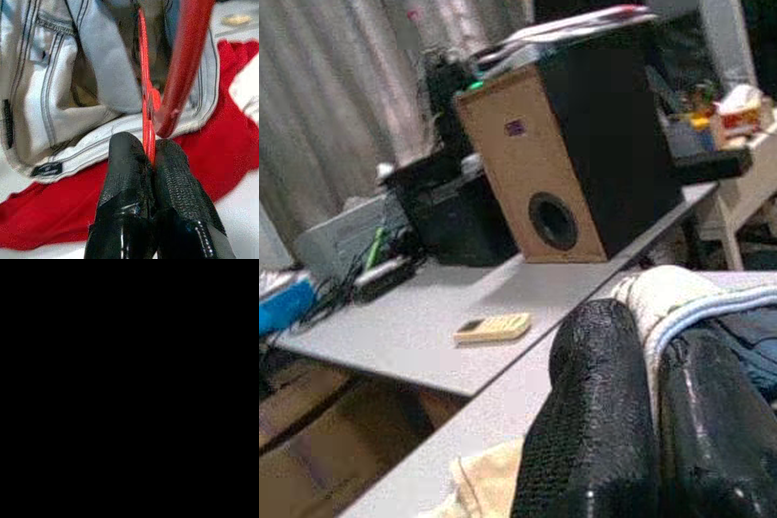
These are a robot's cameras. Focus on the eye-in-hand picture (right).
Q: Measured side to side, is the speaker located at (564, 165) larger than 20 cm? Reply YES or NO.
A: YES.
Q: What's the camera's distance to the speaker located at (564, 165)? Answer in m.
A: Close to 0.837 m.
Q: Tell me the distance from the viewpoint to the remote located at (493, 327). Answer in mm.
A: About 783 mm from the camera.
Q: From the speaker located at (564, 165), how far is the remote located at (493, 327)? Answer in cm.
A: Best guess: 27.0 cm.
